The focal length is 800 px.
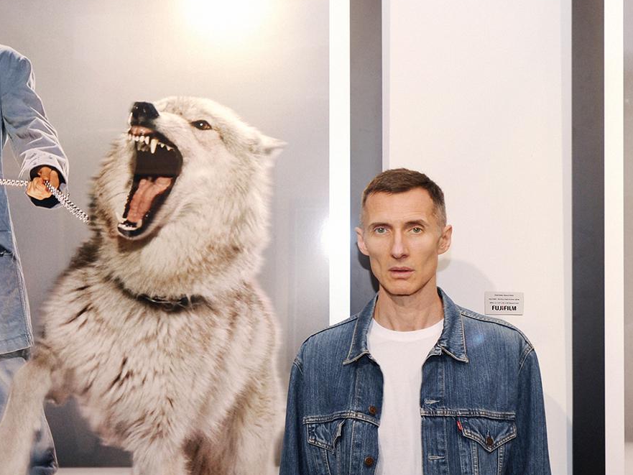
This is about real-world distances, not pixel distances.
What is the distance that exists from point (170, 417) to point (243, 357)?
0.22 metres

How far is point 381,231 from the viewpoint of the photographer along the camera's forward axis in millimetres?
1582

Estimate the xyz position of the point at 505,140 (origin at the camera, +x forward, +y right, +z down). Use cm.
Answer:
(196, 47, -24)

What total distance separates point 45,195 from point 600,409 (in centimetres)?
143

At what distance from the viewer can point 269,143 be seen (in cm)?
200

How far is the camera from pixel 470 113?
1979 mm

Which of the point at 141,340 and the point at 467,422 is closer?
the point at 467,422

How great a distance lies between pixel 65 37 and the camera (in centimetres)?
209

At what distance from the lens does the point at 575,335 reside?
185 cm

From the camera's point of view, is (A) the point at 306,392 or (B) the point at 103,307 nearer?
(A) the point at 306,392

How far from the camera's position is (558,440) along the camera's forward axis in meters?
1.88

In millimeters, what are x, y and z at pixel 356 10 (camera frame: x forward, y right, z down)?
(1999, 104, -546)

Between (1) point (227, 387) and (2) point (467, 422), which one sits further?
(1) point (227, 387)

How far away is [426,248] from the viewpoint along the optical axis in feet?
5.14

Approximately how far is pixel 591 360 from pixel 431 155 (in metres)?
0.63

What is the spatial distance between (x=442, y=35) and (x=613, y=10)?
42cm

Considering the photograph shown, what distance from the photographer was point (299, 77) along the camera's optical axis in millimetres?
2010

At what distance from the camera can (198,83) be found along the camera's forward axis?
2.04 m

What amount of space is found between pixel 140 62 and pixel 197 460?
0.97 m

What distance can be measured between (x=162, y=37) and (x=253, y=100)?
10.6 inches

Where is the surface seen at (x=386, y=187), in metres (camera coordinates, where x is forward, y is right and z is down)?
(1.59, 0.14, -0.10)
